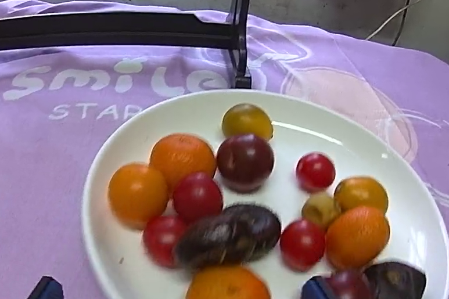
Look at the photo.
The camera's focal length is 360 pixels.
Prompt: Would pushing the red tomato near 301,241 to the right, as seen from the camera, move it toward the small orange near 226,298?
Response: no

Prompt: If the small orange near 226,298 slid steadily rightward across the picture while the red tomato near 301,241 stayed put, would their side-to-side gap shrink at first?
Response: yes

